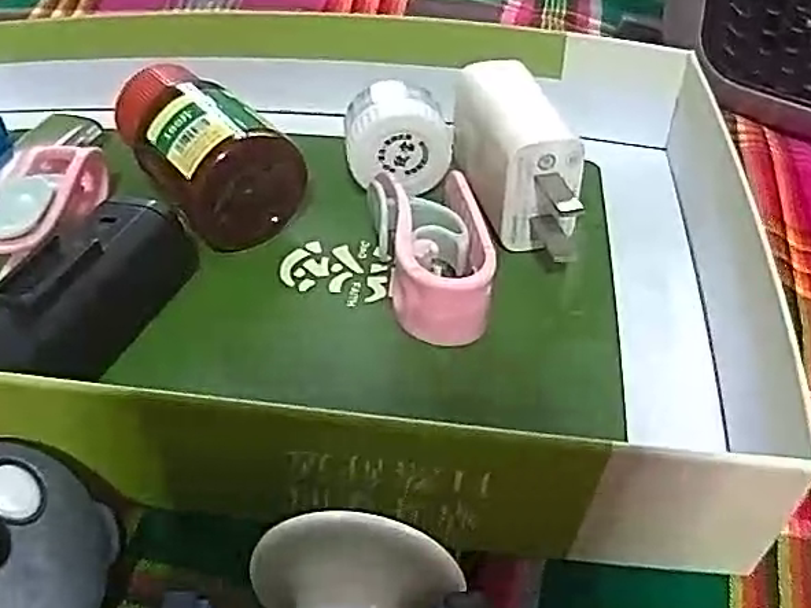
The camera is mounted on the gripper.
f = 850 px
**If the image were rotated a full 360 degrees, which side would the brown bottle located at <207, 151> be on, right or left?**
Left

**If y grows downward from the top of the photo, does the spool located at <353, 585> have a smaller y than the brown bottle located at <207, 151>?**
No

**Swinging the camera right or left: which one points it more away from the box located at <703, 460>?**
Left

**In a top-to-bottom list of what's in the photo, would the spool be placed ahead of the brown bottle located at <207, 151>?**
No

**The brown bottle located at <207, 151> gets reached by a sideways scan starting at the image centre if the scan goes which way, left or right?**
Left

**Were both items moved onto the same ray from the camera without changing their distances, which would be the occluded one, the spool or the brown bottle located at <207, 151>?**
The brown bottle

